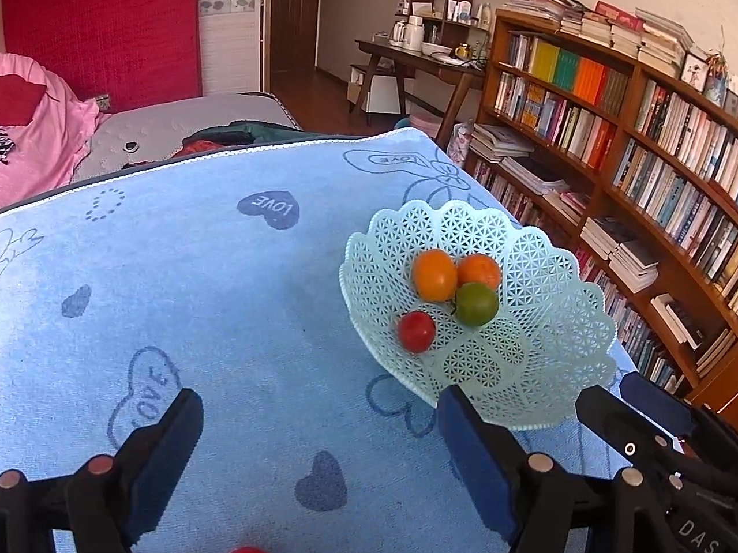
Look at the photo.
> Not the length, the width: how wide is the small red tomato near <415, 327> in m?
approximately 0.027 m
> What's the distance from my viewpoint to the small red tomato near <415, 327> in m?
approximately 0.237 m
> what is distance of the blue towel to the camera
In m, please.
approximately 0.242 m
